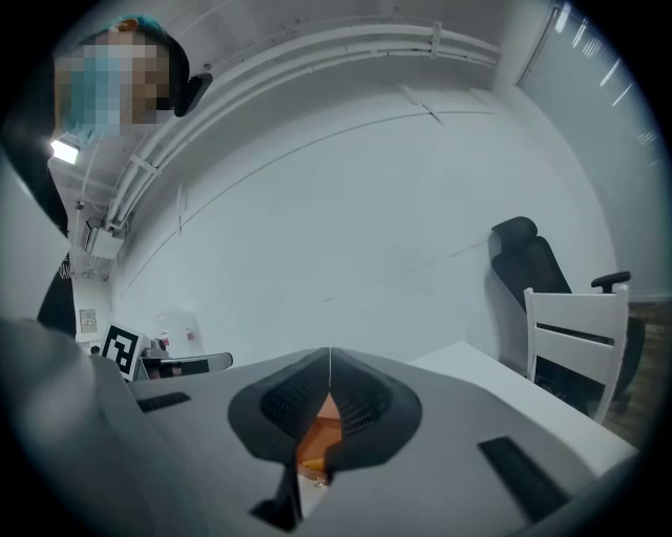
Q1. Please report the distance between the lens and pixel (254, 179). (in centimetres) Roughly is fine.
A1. around 103 cm

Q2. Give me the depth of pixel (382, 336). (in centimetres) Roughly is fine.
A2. around 75 cm

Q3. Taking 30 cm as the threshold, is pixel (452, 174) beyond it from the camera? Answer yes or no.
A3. yes

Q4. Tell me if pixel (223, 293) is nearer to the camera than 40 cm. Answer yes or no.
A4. no

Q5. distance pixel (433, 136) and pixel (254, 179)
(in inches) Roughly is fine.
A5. around 52 in

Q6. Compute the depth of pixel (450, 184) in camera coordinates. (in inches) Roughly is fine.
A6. around 30 in

